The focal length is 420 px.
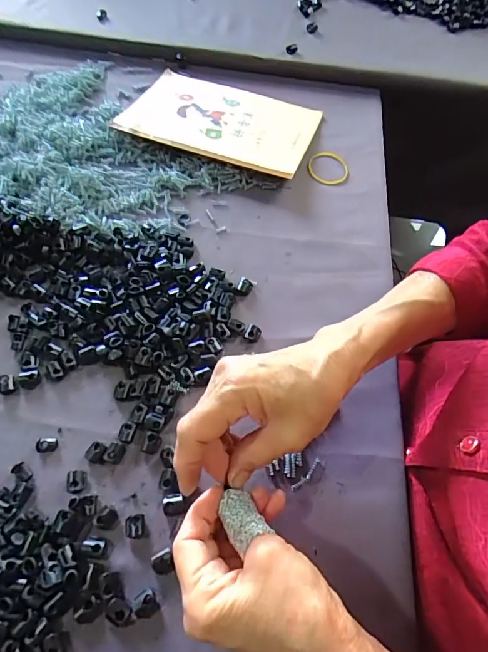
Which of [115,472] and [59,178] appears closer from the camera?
[115,472]

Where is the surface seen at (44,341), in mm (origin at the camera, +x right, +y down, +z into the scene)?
(-162, 12, 357)

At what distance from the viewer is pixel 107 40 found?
0.577m

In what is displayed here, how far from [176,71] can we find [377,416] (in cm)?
50.4

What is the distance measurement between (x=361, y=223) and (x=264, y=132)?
164mm

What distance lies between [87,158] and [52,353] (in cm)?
23.2

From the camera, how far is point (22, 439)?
1.069ft

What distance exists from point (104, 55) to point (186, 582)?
618 millimetres

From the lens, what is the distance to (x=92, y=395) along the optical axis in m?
0.345

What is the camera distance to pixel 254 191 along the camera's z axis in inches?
18.08

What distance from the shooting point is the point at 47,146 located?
44.3cm

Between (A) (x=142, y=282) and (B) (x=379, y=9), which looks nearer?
(A) (x=142, y=282)

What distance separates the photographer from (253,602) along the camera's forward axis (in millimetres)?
212

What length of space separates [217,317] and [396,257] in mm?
865

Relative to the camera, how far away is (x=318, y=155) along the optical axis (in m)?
0.484

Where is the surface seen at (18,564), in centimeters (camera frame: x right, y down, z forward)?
(-14.2, 15.1, 28.1)

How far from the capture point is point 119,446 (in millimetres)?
319

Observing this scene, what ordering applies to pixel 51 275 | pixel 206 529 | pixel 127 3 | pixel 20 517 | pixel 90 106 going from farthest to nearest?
pixel 127 3 → pixel 90 106 → pixel 51 275 → pixel 20 517 → pixel 206 529

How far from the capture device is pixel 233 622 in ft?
0.693

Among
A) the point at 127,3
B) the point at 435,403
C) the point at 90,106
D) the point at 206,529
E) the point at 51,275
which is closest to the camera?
the point at 206,529

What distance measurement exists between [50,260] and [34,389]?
4.83 inches

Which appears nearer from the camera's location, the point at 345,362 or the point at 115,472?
the point at 345,362

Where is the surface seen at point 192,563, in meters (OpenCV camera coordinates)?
(-0.027, 0.130, 0.235)
